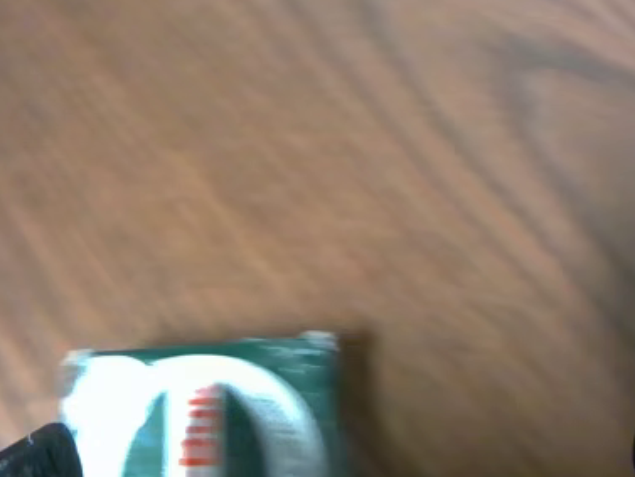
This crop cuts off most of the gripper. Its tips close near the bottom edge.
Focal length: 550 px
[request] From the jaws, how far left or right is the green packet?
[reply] Left: 3.1 cm
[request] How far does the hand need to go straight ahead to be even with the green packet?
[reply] Approx. 2.4 cm
